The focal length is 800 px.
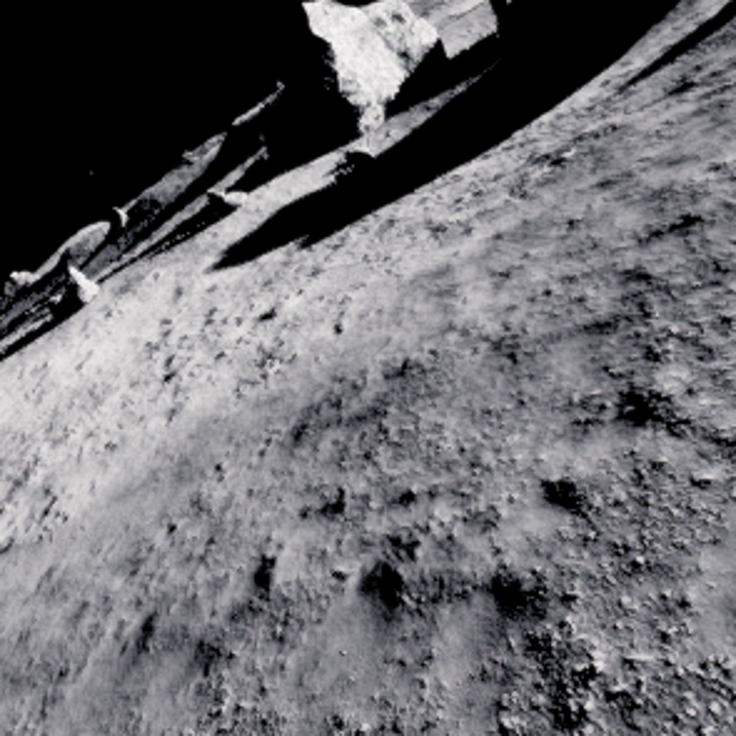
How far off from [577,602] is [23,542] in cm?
1413

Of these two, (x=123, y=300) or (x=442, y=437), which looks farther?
(x=123, y=300)

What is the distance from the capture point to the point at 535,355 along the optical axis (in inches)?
386

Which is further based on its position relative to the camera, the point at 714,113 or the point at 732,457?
the point at 714,113

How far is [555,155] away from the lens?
68.2ft

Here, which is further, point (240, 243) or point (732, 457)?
point (240, 243)

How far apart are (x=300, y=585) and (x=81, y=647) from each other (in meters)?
4.17

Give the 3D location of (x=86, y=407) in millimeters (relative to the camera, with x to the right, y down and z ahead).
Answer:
(-7994, 1228, 24727)

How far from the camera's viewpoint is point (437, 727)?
5.63 metres

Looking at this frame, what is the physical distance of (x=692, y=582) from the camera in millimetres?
5051

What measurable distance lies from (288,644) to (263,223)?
3379 centimetres

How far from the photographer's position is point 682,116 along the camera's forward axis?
50.9ft

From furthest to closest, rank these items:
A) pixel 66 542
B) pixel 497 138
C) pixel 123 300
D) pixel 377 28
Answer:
pixel 377 28 > pixel 123 300 > pixel 497 138 > pixel 66 542

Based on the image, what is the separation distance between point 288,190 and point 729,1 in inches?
941

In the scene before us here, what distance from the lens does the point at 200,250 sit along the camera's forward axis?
3941 cm

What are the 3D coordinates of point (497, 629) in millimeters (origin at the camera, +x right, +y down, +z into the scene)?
(1032, 2040, 6024)

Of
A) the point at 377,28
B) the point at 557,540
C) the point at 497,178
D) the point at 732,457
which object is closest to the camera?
the point at 732,457

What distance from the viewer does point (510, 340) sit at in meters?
10.7

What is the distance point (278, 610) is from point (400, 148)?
37.1 metres

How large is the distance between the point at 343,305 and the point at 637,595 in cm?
1455

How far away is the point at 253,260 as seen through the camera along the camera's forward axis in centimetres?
3434

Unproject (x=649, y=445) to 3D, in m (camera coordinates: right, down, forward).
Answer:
(2.46, 0.67, 6.62)

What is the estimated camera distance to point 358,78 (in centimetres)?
4756
